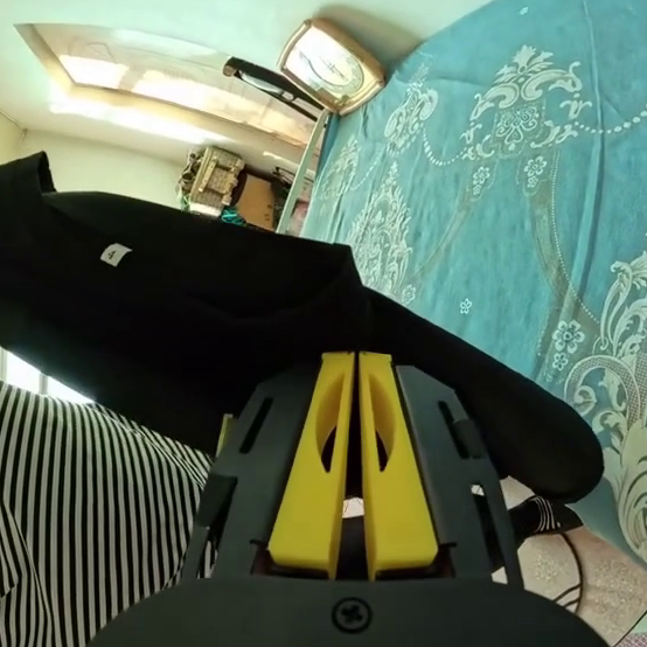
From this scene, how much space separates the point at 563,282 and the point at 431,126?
49.3 cm

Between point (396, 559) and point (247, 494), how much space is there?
0.117ft

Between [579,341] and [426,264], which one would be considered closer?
[579,341]

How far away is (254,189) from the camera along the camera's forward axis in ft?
8.273

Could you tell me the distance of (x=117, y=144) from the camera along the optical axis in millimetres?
2593

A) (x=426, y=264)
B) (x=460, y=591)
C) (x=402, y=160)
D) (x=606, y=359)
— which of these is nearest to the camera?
(x=460, y=591)

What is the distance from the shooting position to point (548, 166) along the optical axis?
349 mm

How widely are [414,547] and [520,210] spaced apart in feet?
1.504

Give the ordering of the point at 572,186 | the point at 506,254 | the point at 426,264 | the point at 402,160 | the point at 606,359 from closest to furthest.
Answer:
the point at 606,359 < the point at 572,186 < the point at 506,254 < the point at 426,264 < the point at 402,160

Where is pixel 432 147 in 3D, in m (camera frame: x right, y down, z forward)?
(0.215, -0.366, 0.603)

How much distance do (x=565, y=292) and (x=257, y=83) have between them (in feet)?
5.096

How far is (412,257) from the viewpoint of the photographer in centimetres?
58.6

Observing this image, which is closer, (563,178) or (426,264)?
(563,178)

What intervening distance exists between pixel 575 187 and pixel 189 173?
102.51 inches

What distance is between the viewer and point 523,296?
0.356m

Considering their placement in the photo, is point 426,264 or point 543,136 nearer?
point 543,136

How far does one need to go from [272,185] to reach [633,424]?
2765 millimetres

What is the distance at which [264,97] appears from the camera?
1.543 metres

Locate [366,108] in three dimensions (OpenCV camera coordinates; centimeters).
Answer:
(13.0, -73.7, 99.0)

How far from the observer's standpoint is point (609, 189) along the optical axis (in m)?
0.263

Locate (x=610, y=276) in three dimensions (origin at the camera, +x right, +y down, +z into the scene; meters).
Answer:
(0.288, -0.058, 0.253)

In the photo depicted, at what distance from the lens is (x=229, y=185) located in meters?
2.327

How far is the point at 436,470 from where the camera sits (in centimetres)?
7.0
